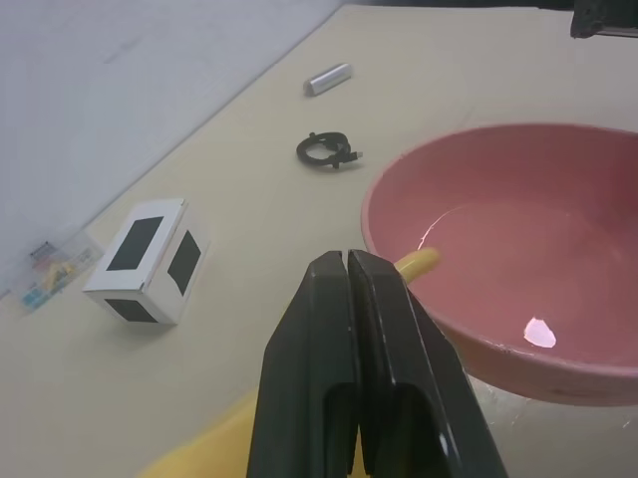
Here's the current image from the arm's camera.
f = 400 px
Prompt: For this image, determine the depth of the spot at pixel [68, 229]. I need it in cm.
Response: 56.0 cm

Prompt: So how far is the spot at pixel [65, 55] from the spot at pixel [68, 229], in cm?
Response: 23.3 cm

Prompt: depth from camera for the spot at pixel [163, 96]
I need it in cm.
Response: 61.4 cm

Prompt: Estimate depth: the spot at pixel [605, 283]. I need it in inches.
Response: 7.4 in

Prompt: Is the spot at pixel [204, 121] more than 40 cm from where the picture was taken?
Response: Yes

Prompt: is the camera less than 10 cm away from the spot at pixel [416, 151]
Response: No

